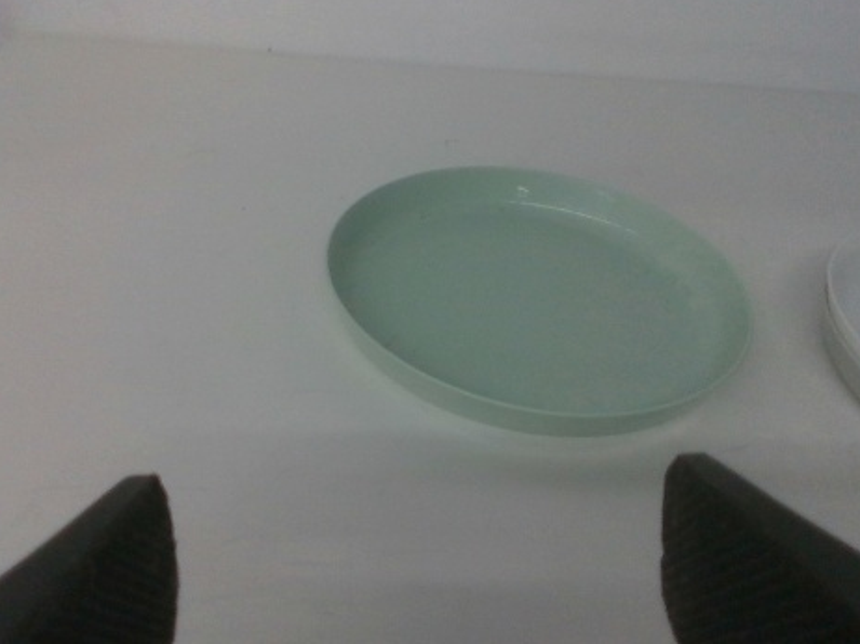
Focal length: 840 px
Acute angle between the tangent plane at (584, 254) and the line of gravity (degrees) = 90 degrees
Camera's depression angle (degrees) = 37 degrees
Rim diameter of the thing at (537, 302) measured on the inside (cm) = 18 cm
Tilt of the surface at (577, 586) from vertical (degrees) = 90 degrees
